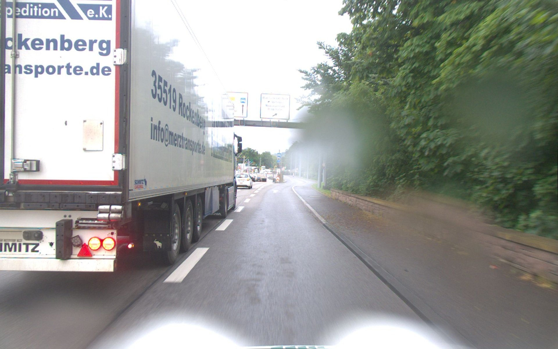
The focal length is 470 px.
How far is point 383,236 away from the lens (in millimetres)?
11199

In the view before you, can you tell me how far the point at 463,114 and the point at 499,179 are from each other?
3.79 metres

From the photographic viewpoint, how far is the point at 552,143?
322 inches

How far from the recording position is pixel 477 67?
967cm

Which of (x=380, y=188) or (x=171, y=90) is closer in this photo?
(x=171, y=90)

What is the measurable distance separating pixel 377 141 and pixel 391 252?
34.2 feet

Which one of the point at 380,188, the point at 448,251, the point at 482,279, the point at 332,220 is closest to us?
the point at 482,279

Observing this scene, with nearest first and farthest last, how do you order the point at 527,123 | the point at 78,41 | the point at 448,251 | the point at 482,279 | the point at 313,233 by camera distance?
1. the point at 78,41
2. the point at 482,279
3. the point at 527,123
4. the point at 448,251
5. the point at 313,233

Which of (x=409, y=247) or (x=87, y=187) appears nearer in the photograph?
(x=87, y=187)

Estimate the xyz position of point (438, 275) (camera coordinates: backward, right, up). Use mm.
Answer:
(-6849, 2265, -1443)

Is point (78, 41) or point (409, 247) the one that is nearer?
point (78, 41)

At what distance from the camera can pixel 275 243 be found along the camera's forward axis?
10.2 m

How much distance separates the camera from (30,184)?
4.12 m

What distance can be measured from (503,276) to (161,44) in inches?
224

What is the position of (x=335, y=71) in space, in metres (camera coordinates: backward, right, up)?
(-29.07, 3.24, 5.94)

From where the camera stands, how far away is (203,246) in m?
9.67

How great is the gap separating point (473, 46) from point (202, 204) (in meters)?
6.62

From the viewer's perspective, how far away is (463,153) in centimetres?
1085

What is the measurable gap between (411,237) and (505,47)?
4.33m

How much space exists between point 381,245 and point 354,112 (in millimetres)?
11026

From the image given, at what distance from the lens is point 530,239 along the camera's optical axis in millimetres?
6767

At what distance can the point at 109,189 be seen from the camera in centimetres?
427

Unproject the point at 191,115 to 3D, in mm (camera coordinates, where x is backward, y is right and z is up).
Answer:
(-8478, -1671, 961)
